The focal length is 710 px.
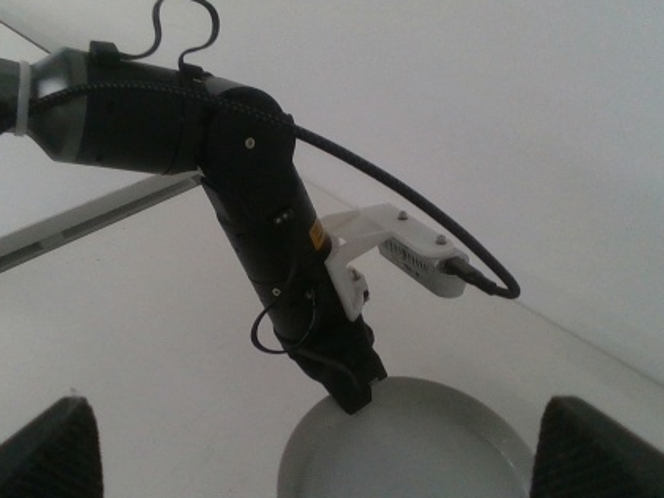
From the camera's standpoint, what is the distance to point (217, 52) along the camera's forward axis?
3.057 feet

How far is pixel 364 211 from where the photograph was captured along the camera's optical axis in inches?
18.49

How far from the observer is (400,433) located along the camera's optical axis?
519 mm

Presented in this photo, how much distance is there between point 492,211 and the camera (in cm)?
71.2

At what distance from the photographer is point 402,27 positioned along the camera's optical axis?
0.70m

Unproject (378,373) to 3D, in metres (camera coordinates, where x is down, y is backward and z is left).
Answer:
(0.077, -0.445, -0.029)

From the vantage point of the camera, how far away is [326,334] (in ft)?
1.42

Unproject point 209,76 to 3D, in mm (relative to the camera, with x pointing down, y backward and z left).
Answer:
(-88, -363, 63)

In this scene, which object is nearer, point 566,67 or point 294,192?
point 294,192

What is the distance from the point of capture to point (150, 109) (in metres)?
0.33

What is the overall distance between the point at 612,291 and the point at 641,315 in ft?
0.10

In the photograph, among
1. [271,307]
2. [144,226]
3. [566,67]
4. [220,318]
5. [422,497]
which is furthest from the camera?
[144,226]

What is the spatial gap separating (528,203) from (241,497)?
1.209 ft

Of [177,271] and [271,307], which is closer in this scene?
[271,307]

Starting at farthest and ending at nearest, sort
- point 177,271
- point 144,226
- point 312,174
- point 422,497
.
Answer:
point 312,174, point 144,226, point 177,271, point 422,497

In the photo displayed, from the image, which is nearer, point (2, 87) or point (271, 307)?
point (2, 87)

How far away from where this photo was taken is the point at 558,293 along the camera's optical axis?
0.70 m

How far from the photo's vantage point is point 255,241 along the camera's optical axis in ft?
1.28

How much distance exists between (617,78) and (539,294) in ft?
0.74

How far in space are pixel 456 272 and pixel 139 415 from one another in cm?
31.5

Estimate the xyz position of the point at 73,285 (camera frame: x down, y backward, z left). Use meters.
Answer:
(0.037, -0.717, 0.266)

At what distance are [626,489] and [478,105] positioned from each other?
609mm

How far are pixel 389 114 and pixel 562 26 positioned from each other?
211mm
